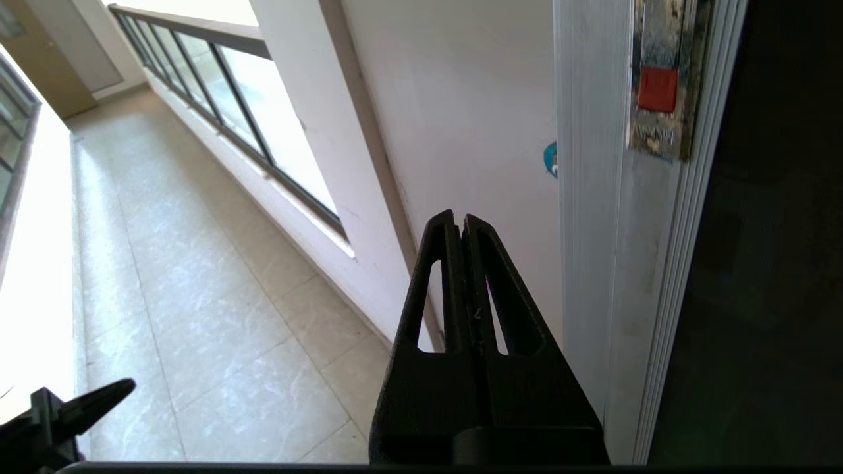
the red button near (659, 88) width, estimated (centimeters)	1.3
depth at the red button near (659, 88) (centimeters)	15.2
